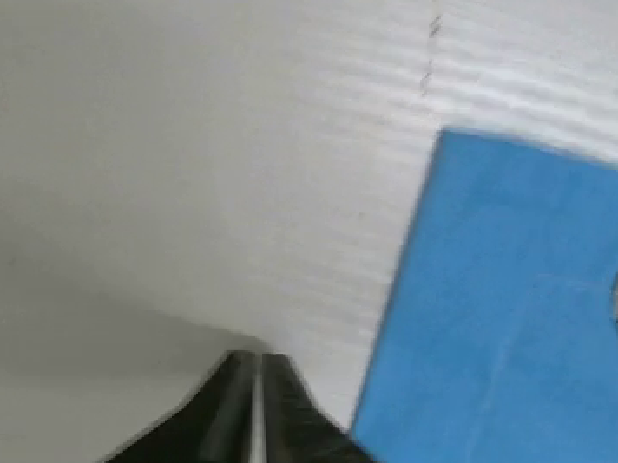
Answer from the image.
- Could you estimate how far the mat at pixel (502, 316) is from the camera (centimetres)? Roughly is fine. Reply in plain English.
- 15cm.
- Could you estimate how far point (507, 169) is from the camera (centimetres)? Roughly is fine. Reply in plain English.
- 15cm.
- Could you estimate how far point (287, 111) is from the camera (centimetres)? Roughly is fine. Reply in plain English.
- 14cm.
- Could you estimate how far point (561, 153) is from the camera (centimetres)? Roughly is fine. Reply in plain English.
- 15cm.
- Could you estimate how far point (151, 115) is from the camera (centimetres)? Roughly is fine. Reply in plain English.
- 13cm.
- Could you estimate how far point (283, 404) is from the camera (centimetres)? Roughly is fine. Reply in plain English.
- 11cm.
- depth from camera for point (212, 344)
Use centimetres. Roughly is fine. Reply in plain English.
- 14cm or so.
- What's the z-distance of point (519, 32) from the camera (centimetres)? Roughly is fine. Reply in plain English.
- Point (519, 32) sits about 14cm away.
